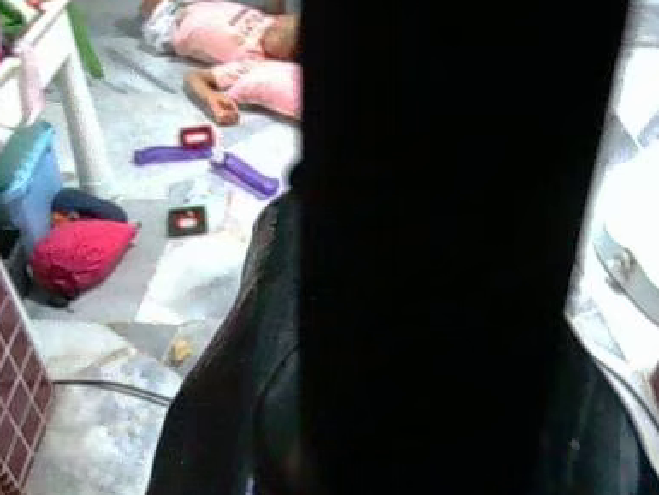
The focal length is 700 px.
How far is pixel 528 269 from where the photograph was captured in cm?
5.1

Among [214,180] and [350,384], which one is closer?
[350,384]

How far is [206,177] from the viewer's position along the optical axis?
137.2cm

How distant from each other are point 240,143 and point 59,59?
45.2 centimetres

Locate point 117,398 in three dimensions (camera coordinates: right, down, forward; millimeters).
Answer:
(-303, 214, 992)

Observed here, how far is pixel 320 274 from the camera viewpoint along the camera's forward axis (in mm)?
54

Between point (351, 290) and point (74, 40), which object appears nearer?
point (351, 290)

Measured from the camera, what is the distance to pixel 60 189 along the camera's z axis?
126.1cm

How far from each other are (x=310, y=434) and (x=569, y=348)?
2.6 centimetres

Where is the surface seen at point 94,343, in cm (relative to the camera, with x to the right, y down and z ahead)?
(-35.9, 14.6, 106.3)

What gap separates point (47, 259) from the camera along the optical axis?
1100 millimetres

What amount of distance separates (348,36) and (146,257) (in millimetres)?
1200

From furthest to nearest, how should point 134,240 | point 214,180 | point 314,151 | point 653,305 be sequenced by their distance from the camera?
point 214,180
point 134,240
point 653,305
point 314,151

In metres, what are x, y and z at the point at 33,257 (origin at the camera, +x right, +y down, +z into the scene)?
(-0.475, 0.016, 1.105)

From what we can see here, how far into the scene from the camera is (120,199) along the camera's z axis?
132.4 cm

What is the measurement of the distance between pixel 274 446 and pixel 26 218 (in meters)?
1.167

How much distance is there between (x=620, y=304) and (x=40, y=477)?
87.7cm

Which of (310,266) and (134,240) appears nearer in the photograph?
(310,266)

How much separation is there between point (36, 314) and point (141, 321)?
0.171 metres

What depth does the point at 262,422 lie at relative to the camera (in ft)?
0.213

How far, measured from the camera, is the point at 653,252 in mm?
1101

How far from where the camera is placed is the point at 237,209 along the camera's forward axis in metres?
1.296

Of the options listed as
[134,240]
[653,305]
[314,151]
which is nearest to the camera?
[314,151]
